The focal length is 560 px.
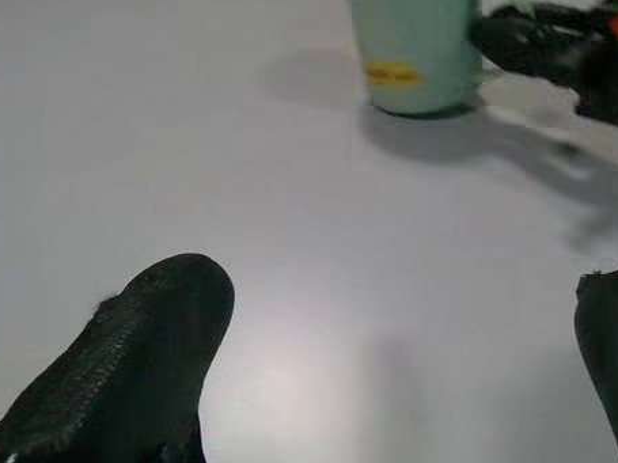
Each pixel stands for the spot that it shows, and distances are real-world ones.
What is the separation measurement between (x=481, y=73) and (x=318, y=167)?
0.375 feet

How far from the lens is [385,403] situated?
0.653ft

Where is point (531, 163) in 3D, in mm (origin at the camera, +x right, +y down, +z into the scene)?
(125, -38, 300)

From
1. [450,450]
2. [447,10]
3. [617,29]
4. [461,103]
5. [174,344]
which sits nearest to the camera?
[174,344]

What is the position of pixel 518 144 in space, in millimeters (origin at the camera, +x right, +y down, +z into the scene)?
(122, -51, 314)

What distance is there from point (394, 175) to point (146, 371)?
0.247 m

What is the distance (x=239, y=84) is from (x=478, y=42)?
168 millimetres

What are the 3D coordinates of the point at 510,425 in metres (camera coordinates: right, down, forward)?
(0.070, 0.068, 0.187)

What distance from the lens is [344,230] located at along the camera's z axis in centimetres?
27.1

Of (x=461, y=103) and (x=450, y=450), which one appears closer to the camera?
(x=450, y=450)

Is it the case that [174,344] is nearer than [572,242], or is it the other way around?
[174,344]

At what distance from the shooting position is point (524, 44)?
10.53 inches

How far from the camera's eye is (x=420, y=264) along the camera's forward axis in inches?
9.86

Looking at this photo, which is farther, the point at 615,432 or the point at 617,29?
the point at 617,29

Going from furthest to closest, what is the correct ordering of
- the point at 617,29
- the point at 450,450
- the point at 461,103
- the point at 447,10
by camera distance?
1. the point at 461,103
2. the point at 447,10
3. the point at 617,29
4. the point at 450,450

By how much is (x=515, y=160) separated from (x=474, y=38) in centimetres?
7.1

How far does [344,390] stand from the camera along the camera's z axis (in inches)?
8.07

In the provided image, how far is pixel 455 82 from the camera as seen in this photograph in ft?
1.042

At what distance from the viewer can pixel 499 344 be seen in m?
0.213

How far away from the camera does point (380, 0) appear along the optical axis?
0.956 feet

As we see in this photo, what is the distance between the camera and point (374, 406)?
0.198m

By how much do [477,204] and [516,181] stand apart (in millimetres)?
30

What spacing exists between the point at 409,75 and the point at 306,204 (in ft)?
0.325
